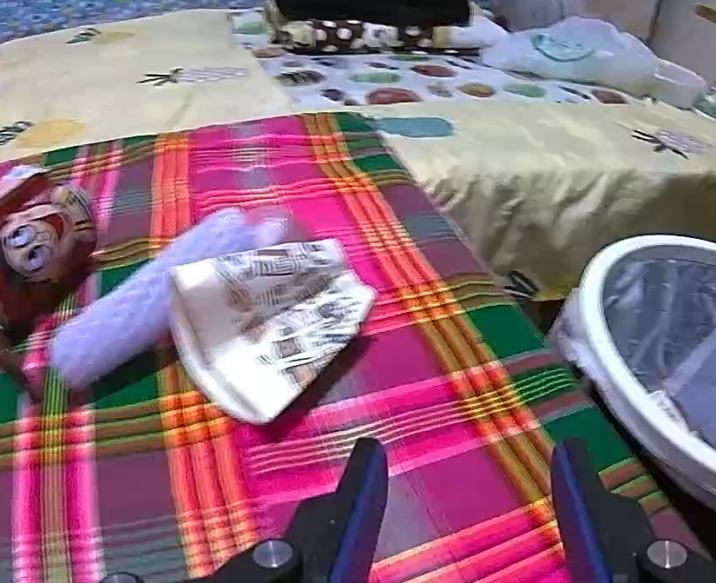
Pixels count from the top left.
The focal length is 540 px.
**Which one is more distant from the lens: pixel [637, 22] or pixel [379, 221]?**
pixel [637, 22]

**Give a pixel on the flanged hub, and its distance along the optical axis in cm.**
No flanged hub in this image

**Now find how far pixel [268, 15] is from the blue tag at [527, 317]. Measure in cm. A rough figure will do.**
Not in view

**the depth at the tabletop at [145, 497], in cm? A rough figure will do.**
19

